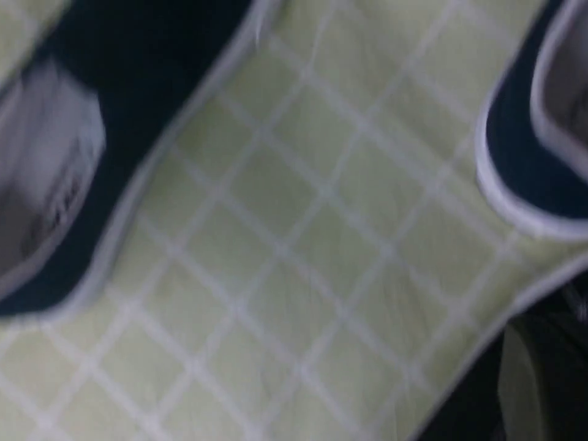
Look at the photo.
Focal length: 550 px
Question: I want to know how far the point at (218, 144) is from the point at (177, 167).
(a) 1.1 inches (b) 2.1 inches
Answer: a

Question: Which object has the greater depth, the point at (57, 259) or the point at (177, 167)?
(a) the point at (177, 167) (b) the point at (57, 259)
Answer: a

Question: Is it more than 30 inches from the camera to the point at (24, 407)?
(a) No (b) Yes
Answer: a

Question: Now find how far the point at (427, 79) is from the point at (57, 259).
(a) 8.3 inches (b) 4.2 inches (c) 5.9 inches
Answer: a

